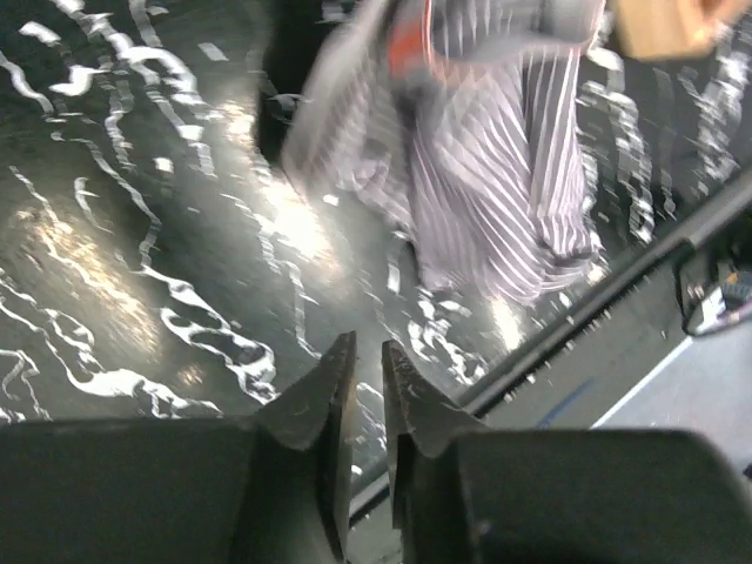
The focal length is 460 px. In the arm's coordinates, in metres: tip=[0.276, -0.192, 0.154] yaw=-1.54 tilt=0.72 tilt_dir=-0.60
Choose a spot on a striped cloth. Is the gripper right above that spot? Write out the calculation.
Striped cloth: at (461, 147)
Where the gripper would land: (265, 256)
Gap right in the picture ≈ 0.109 m
Gap up in the picture ≈ 0.062 m
Picture right, in the arm's axes = (cos(yaw), sin(yaw)) = (cos(-1.54), sin(-1.54)) = (0.031, -1.000)
Picture up, in the arm's axes = (-sin(yaw), cos(yaw)) = (1.000, 0.031)
Move = gap right × picture right + gap up × picture up = 0.109 × (0.031, -1.000) + 0.062 × (1.000, 0.031) = (0.065, -0.107) m
New position = tip + move = (0.276, -0.192) + (0.065, -0.107) = (0.341, -0.299) m
Distance to move = √(0.065² + (-0.107)²) = 0.125 m
Lined up (within 0.02 m)? 0.125 ≥ 0.02, so no
